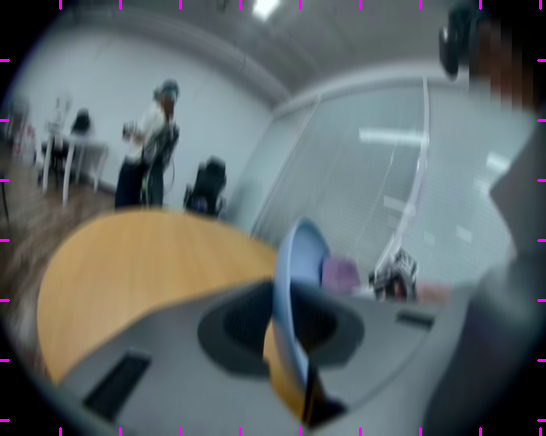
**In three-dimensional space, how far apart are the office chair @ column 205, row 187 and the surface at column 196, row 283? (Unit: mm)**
2076 millimeters.

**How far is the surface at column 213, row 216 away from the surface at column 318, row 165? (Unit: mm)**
1641 millimeters.

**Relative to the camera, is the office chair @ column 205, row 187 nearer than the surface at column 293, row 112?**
Nope.

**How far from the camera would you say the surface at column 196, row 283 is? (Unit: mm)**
296 millimeters.

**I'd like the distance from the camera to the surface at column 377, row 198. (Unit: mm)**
581 millimeters.

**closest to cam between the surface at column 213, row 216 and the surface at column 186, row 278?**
The surface at column 186, row 278.

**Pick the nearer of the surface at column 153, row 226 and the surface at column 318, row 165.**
The surface at column 153, row 226.

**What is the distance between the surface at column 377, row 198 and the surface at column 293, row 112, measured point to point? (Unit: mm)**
1742 millimeters.

